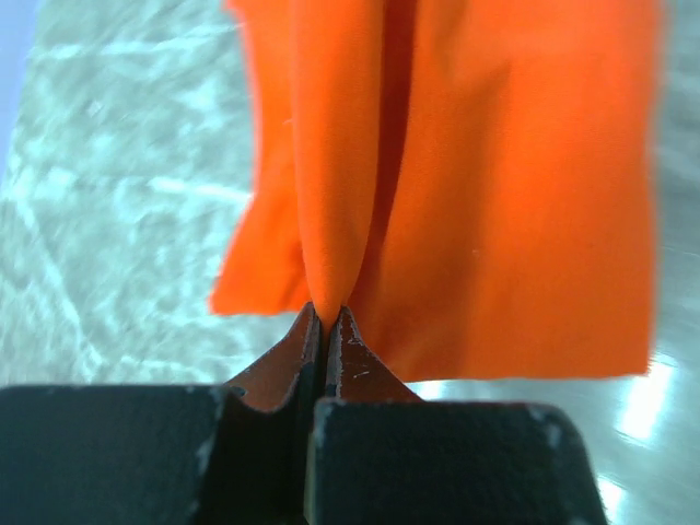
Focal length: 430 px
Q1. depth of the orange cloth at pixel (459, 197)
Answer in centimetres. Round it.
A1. Around 21 centimetres.

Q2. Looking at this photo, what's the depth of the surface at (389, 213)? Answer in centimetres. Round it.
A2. I'd estimate 21 centimetres.

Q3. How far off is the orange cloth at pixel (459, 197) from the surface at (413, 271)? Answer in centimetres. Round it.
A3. About 4 centimetres.

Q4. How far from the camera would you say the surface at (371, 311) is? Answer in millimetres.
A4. 207 millimetres.

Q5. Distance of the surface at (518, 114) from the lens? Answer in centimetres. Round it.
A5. Around 20 centimetres.

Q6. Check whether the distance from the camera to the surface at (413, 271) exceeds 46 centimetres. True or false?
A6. False

